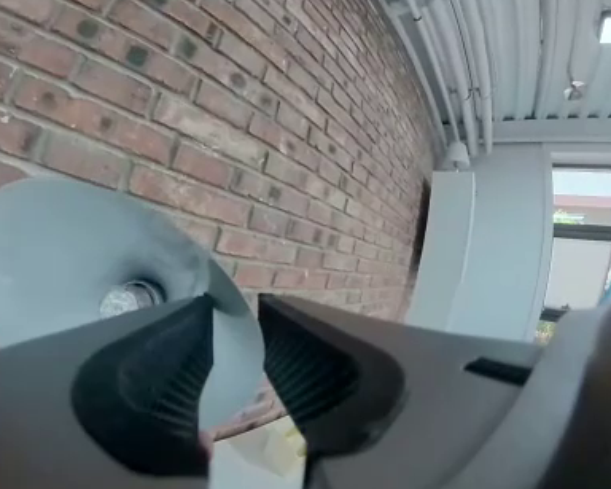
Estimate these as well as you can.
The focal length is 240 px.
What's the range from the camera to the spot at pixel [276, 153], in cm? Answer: 47.3 cm
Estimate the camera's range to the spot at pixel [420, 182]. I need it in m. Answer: 1.508 m
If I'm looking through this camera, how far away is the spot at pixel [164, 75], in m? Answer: 0.252 m
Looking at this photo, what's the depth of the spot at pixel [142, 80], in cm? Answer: 22.9 cm
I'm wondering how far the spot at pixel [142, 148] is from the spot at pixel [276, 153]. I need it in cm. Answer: 27.5 cm
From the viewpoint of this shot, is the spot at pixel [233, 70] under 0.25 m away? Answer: No
